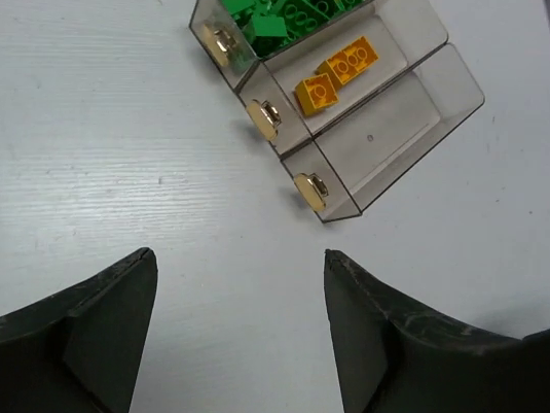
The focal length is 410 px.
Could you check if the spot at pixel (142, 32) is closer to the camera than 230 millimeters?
No
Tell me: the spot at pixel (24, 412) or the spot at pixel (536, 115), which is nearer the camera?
The spot at pixel (24, 412)
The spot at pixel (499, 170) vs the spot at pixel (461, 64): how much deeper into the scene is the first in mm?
Around 84 millimeters
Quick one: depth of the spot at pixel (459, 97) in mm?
Around 473 millimeters
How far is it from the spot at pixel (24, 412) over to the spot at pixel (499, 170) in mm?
Around 579 millimeters
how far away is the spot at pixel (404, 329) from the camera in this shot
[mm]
Around 77 millimeters
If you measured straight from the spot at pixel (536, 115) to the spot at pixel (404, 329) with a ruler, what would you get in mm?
Around 627 millimeters
